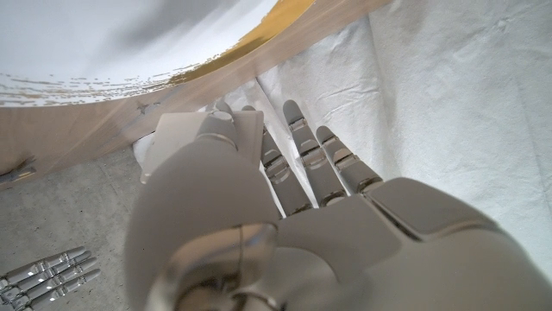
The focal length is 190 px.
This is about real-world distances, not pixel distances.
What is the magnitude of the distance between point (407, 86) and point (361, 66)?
101 millimetres

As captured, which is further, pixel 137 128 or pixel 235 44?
pixel 137 128

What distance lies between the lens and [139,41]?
0.465 feet

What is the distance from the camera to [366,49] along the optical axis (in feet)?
1.35

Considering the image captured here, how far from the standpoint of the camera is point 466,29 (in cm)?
34.2

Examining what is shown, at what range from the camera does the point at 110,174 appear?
0.76 m

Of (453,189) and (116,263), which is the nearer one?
(453,189)

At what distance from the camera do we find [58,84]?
143 mm

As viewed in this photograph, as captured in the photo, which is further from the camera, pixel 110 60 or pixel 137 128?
pixel 137 128

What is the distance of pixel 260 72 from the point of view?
49.0 centimetres

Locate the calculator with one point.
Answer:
(184, 130)

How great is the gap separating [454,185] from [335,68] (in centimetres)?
36.0

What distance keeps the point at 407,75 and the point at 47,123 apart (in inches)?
22.90

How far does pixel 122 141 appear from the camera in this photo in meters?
0.60

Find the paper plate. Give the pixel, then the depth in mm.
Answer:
(103, 43), 127 mm

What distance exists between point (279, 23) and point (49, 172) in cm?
79.5

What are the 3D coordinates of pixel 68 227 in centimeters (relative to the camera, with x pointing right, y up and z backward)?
(-68.8, -20.3, -64.6)

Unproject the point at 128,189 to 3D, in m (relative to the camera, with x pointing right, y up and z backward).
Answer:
(-0.601, -0.105, -0.796)

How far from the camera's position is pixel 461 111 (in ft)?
1.26
